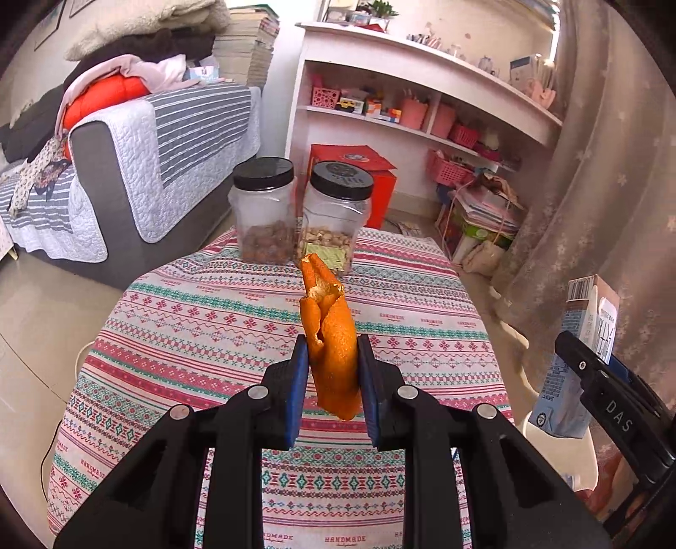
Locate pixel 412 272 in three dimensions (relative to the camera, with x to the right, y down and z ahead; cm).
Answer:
(15.0, -1.4, 48.0)

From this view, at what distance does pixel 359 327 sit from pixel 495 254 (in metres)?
0.81

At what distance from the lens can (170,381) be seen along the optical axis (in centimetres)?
24.7

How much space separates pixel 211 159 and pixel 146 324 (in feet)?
1.80

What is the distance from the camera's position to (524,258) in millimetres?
739

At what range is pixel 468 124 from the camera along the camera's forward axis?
2.872ft

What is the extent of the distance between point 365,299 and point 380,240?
177 mm

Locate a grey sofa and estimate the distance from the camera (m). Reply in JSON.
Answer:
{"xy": [138, 169], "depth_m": 0.362}

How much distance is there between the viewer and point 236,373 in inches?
11.06

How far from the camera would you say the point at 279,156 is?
109.4cm

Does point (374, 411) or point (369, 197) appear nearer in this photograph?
point (374, 411)

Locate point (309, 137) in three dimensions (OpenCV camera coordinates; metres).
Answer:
(-0.107, -0.652, 1.066)

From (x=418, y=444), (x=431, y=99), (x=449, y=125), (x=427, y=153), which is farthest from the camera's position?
(x=427, y=153)

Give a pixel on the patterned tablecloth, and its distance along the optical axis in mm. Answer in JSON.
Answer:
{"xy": [210, 320], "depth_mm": 325}

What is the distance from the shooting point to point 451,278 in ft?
1.62

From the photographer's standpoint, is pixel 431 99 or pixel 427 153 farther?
pixel 427 153

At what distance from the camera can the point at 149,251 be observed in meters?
0.48

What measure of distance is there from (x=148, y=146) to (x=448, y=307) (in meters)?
0.65

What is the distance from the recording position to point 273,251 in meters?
0.42
